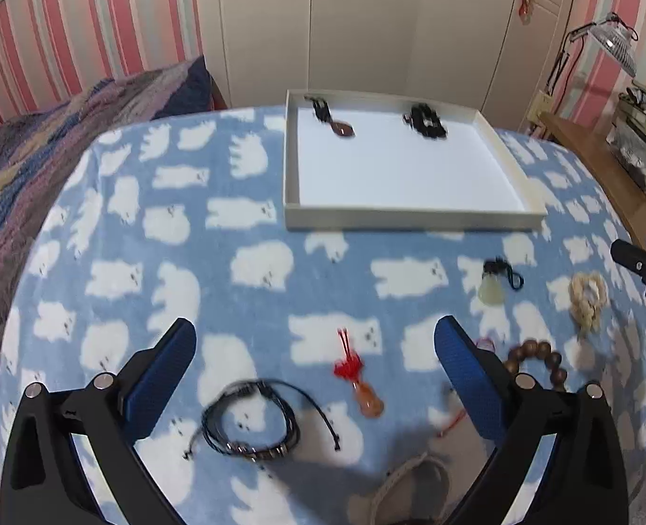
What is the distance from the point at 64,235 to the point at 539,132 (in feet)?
5.048

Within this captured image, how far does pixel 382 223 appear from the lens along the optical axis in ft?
0.937

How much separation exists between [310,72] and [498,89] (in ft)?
2.817

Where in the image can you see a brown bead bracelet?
[535,358]

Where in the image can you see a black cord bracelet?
(252, 424)

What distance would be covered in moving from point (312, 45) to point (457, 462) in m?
1.166

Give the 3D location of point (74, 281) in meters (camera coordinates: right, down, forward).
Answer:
(-0.268, 0.027, 0.229)

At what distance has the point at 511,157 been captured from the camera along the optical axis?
34.5cm

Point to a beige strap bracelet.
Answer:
(408, 500)

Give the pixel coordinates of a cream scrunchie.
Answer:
(589, 299)

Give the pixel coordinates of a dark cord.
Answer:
(497, 281)

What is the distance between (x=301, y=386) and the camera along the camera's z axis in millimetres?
212

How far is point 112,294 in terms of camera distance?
0.230m

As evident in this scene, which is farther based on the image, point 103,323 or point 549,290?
point 549,290

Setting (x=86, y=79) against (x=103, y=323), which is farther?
(x=86, y=79)

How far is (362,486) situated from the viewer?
17.1 cm

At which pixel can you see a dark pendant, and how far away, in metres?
[342,128], 0.370 metres

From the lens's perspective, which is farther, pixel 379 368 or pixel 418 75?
pixel 418 75

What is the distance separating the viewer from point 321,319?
0.797ft

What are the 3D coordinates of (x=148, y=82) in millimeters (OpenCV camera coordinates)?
(-794, -806, 957)

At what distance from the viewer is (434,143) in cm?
38.9

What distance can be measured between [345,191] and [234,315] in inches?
7.16

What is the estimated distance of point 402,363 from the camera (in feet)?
0.743
